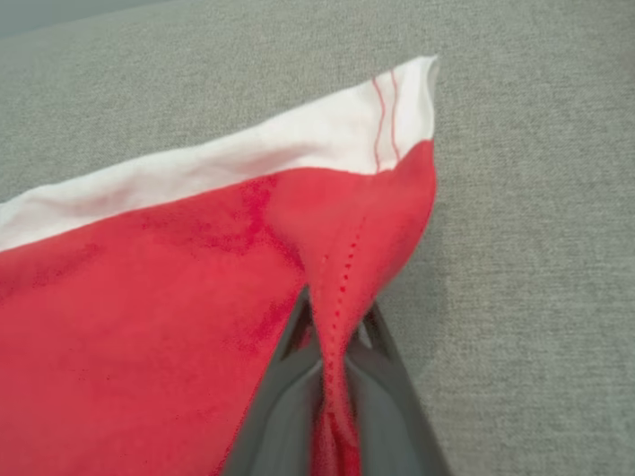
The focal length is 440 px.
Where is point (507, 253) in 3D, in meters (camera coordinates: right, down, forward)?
(0.061, 0.005, 0.142)

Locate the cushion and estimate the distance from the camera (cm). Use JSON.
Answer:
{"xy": [598, 250], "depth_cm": 13.7}

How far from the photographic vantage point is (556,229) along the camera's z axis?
14.3 centimetres

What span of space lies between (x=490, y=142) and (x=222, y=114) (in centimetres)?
11.8

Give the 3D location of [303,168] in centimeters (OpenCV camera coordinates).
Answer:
(-0.4, -2.3, 14.6)

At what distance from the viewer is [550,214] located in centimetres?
14.7

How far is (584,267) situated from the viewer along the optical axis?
135 mm

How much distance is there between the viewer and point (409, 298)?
0.461 feet

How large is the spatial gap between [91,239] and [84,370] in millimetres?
46

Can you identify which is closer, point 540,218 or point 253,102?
point 540,218

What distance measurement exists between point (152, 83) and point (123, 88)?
0.018 m

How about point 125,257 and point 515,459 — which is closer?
point 515,459

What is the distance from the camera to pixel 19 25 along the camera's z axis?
0.632 meters

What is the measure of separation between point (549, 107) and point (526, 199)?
47 millimetres

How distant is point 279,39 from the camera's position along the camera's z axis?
23.9 centimetres

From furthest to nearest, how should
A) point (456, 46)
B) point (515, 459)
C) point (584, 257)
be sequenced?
point (456, 46) > point (584, 257) > point (515, 459)

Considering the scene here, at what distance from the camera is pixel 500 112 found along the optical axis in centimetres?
17.6

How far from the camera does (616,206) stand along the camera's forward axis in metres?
0.144
